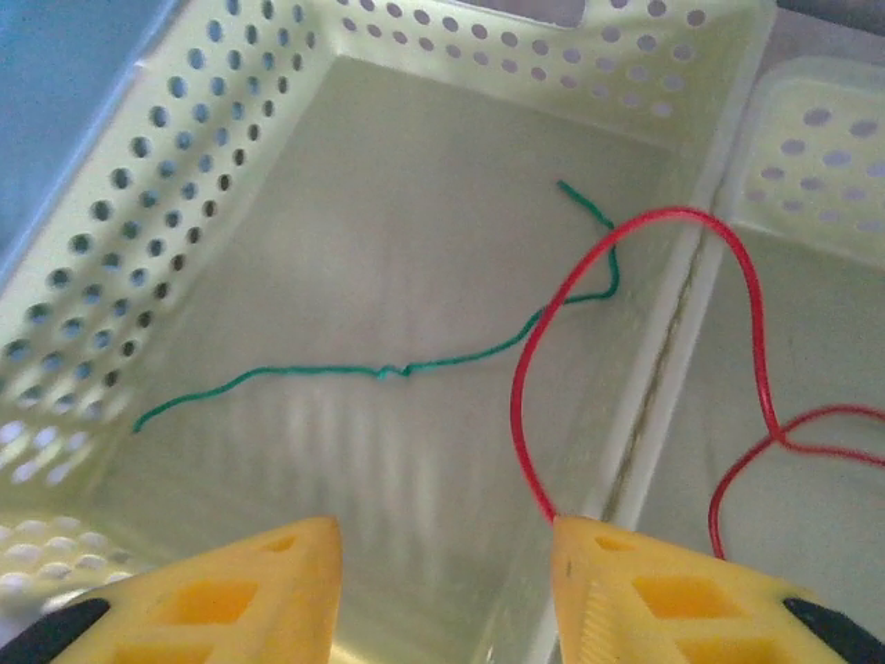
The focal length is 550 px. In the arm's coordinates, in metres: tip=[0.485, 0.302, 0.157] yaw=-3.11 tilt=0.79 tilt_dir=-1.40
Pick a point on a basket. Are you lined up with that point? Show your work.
Basket: pixel (314, 186)
Where the gripper would land if lowered vertically: (491, 530)
Offset right in the image ≈ -0.083 m
Offset up in the image ≈ 0.166 m
Image right, in the arm's axes = (cos(yaw), sin(yaw)) = (cos(-3.11), sin(-3.11)) = (-1.000, -0.032)
Image up, in the arm's axes = (-sin(yaw), cos(yaw)) = (0.032, -1.000)
Move = offset right × image right + offset up × image up = -0.083 × (-1.000, -0.032) + 0.166 × (0.032, -1.000) = (0.088, -0.163) m
Goal = tip + move = (0.485, 0.302) + (0.088, -0.163) = (0.573, 0.139) m
Distance to move = √(0.088² + (-0.163)²) = 0.185 m
Lined up (within 0.02 m)? 0.185 ≥ 0.02, so no
